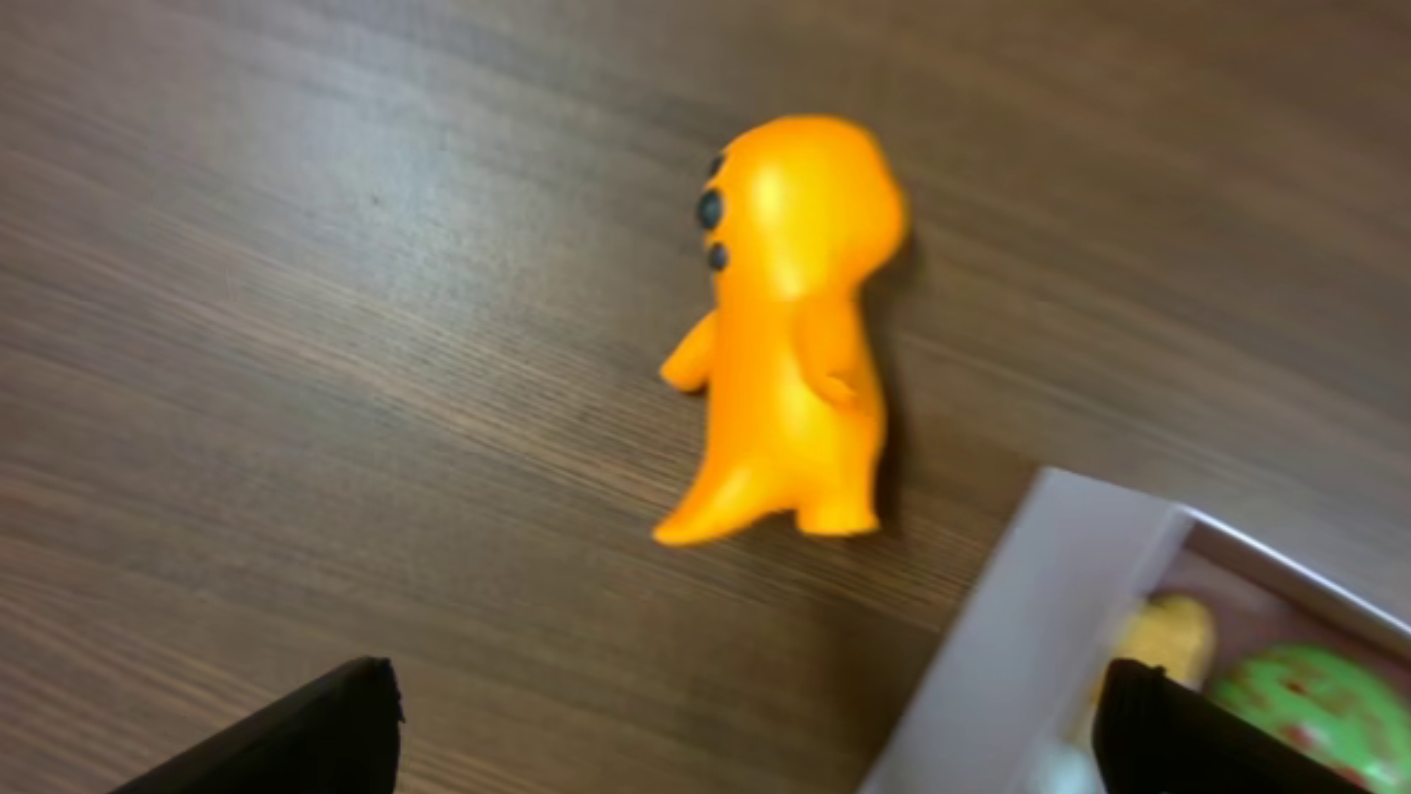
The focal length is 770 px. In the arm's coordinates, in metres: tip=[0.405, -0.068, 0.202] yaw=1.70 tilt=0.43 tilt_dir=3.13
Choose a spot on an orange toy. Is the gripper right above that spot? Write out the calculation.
Orange toy: at (802, 203)
Where the gripper would land: (720, 516)
Error right in the image ≈ 0.024 m
Error up in the image ≈ 0.098 m
Image right, in the arm's axes = (cos(yaw), sin(yaw)) = (cos(1.70), sin(1.70)) = (-0.129, 0.992)
Image up, in the arm's axes = (-sin(yaw), cos(yaw)) = (-0.992, -0.129)
Move = error right × image right + error up × image up = 0.024 × (-0.129, 0.992) + 0.098 × (-0.992, -0.129) = (-0.100, 0.011) m
New position = tip + move = (0.405, -0.068) + (-0.100, 0.011) = (0.305, -0.057) m
Distance to move = √((-0.100)² + 0.011²) = 0.101 m
Lined up (within 0.02 m)? 0.101 ≥ 0.02, so no
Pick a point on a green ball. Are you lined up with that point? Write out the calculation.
Green ball: at (1313, 698)
Where the gripper would land: (720, 516)
Error right in the image ≈ 0.207 m
Error up in the image ≈ -0.065 m
Image right, in the arm's axes = (cos(yaw), sin(yaw)) = (cos(1.70), sin(1.70)) = (-0.129, 0.992)
Image up, in the arm's axes = (-sin(yaw), cos(yaw)) = (-0.992, -0.129)
Move = error right × image right + error up × image up = 0.207 × (-0.129, 0.992) + (-0.065) × (-0.992, -0.129) = (0.038, 0.214) m
New position = tip + move = (0.405, -0.068) + (0.038, 0.214) = (0.443, 0.146) m
Distance to move = √(0.038² + 0.214²) = 0.217 m
Lined up (within 0.02 m)? 0.217 ≥ 0.02, so no
